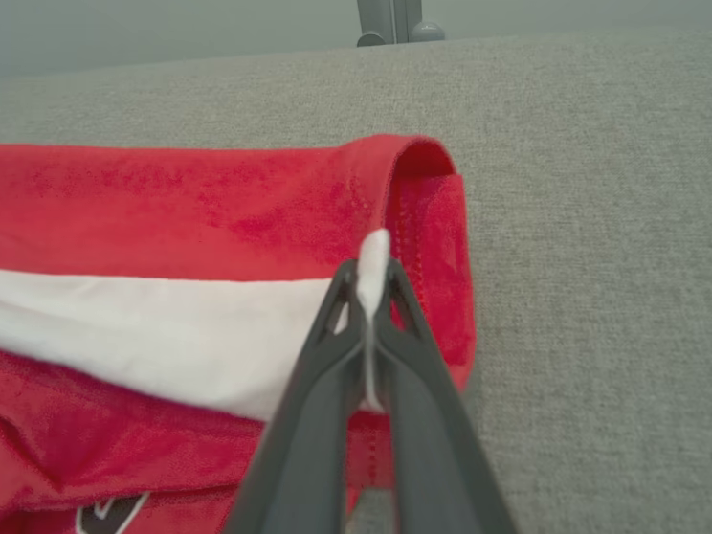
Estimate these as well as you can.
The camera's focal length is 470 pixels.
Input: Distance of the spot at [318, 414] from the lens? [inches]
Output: I'd say 3in.
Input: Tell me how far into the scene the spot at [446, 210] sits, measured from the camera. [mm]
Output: It's about 137mm away.
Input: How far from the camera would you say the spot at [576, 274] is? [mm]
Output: It's about 147mm away.
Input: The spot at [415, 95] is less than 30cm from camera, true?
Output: Yes
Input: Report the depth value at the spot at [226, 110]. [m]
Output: Somewhere near 0.24m.
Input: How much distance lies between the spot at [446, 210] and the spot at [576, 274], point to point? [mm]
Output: I get 47mm.
